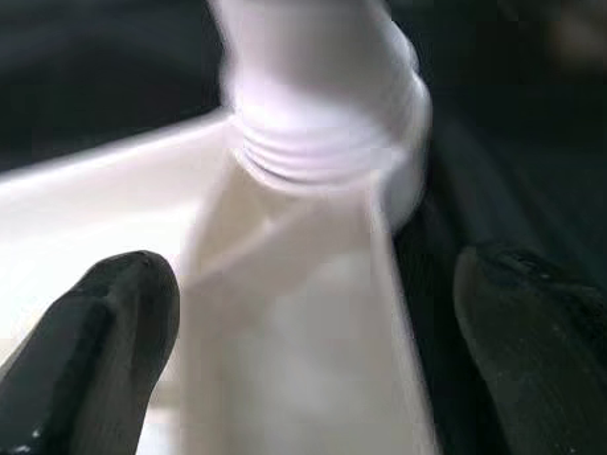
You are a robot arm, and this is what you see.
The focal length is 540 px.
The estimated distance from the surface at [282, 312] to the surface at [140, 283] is 7.4 cm.
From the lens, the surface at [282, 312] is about 15.4 cm away.
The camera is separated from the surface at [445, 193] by 16.5 cm.
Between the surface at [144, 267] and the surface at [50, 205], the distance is 10.4 cm.
